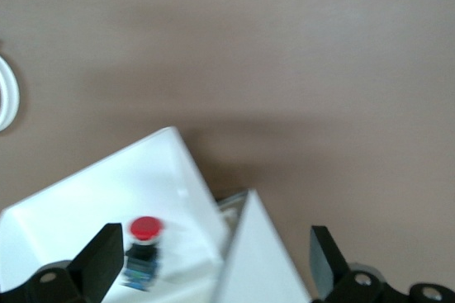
What's the forward offset of the red-capped button from the fingertips along the tool axis in cm? 20.1
Say whether the arm needs to shift left or right to align with the red-capped button. left
